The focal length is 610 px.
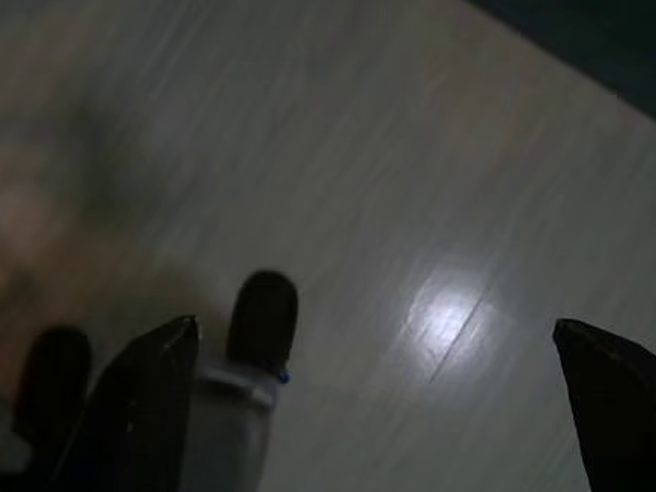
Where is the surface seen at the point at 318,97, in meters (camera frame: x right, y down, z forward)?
(-0.010, -0.159, 0.654)

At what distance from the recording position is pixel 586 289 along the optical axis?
0.645 m

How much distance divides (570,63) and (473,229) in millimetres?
203

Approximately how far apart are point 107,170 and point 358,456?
40.9cm

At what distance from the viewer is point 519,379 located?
0.645m

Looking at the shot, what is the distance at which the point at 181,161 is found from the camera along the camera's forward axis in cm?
65.4

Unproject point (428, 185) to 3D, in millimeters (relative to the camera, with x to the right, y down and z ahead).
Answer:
(107, -64, 651)

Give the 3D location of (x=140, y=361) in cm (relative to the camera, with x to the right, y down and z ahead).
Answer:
(-2.8, 1.7, 9.0)

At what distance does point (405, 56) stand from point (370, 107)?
6.6cm

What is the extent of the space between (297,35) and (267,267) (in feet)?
0.822

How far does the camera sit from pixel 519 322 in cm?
64.7

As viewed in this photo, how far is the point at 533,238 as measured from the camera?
649 mm

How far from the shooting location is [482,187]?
65.1 cm

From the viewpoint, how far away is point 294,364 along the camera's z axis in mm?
650

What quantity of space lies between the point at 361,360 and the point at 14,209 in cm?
40.8

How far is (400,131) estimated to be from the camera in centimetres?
65.2

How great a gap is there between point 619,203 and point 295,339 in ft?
1.227

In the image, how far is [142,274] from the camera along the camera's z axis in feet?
2.137
